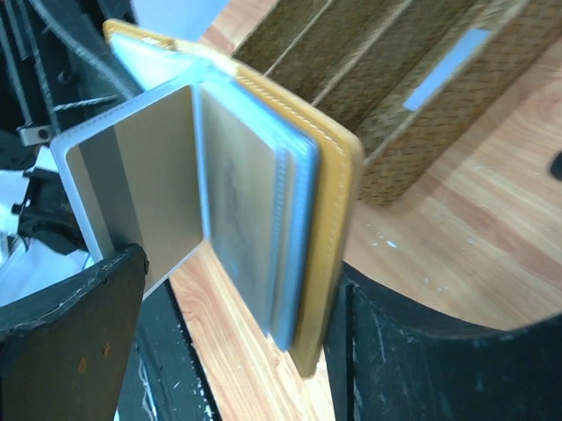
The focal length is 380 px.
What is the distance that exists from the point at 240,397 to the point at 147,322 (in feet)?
0.535

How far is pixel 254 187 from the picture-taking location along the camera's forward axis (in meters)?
0.118

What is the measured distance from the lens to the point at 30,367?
0.216 ft

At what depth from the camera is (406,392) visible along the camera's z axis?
6.6 cm

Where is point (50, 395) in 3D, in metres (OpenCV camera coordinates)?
(-0.048, 0.038, 0.073)

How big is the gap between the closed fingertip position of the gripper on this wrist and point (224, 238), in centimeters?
1.0

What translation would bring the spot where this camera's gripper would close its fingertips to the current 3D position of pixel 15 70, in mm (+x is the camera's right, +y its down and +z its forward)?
(-120, -92, 38)

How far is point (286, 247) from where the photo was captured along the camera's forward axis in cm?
11.4

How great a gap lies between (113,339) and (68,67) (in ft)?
0.502

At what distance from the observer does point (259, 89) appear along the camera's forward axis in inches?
4.32

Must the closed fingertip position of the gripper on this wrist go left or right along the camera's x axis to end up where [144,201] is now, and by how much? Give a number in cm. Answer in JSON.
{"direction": "left", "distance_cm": 2.9}

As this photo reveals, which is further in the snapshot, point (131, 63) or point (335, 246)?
point (131, 63)

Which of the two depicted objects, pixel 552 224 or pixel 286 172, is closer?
pixel 286 172

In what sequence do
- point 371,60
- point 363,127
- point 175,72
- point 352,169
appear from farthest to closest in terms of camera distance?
point 363,127 > point 371,60 > point 175,72 > point 352,169

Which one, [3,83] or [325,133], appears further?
[3,83]

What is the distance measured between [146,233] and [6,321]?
7.1 centimetres

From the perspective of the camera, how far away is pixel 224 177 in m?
0.136

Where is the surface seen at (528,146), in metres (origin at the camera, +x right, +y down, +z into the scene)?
(0.172, -0.045, 0.280)

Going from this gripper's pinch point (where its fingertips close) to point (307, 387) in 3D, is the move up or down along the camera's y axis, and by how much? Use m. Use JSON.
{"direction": "down", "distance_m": 0.122}

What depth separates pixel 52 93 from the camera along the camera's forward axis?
0.184 m

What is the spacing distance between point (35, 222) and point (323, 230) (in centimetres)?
41.7

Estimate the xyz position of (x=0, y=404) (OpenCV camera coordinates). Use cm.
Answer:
(-4.7, 3.3, 5.8)

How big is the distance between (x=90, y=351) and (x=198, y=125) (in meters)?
0.084

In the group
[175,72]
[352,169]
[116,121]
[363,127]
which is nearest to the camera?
[352,169]

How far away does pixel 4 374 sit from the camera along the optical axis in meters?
0.058

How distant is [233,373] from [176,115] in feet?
0.917

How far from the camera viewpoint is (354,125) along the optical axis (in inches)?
14.34
